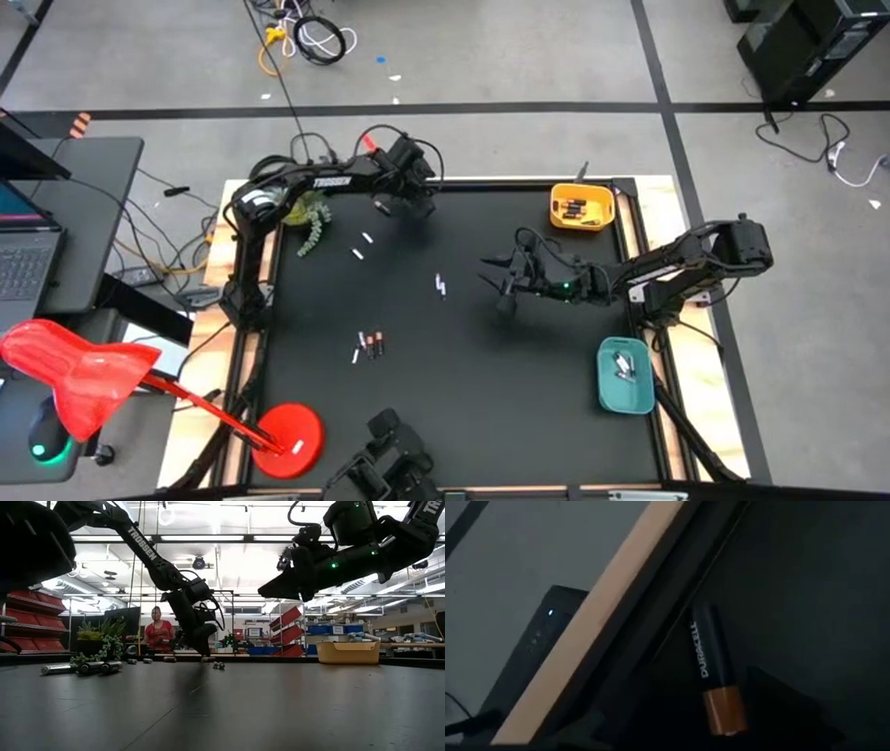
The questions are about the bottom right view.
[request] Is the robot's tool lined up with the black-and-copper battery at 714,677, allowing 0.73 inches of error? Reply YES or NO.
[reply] YES.
